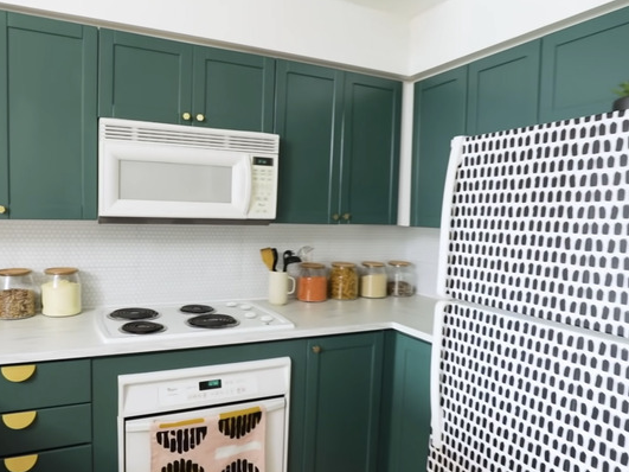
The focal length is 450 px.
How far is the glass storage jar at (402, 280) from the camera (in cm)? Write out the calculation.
Edge pixels: (401, 260), (401, 297)
Actual size ≈ 22.6 cm
Size in the image = 297 - 260 = 37 px
Distance = focal length * actual size / size in the image = 450 * 22.6 / 37 = 274.9 cm
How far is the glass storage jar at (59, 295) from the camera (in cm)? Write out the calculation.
Edge pixels: (61, 266), (61, 317)
Actual size ≈ 22.0 cm
Size in the image = 317 - 266 = 51 px
Distance = focal length * actual size / size in the image = 450 * 22.0 / 51 = 194.1 cm
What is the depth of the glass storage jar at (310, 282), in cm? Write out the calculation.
Edge pixels: (312, 262), (312, 302)
Actual size ≈ 21.9 cm
Size in the image = 302 - 262 = 40 px
Distance = focal length * actual size / size in the image = 450 * 21.9 / 40 = 246.4 cm
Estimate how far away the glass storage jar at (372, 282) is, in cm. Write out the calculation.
Edge pixels: (373, 261), (373, 298)
Actual size ≈ 21.8 cm
Size in the image = 298 - 261 = 37 px
Distance = focal length * actual size / size in the image = 450 * 21.8 / 37 = 265.1 cm
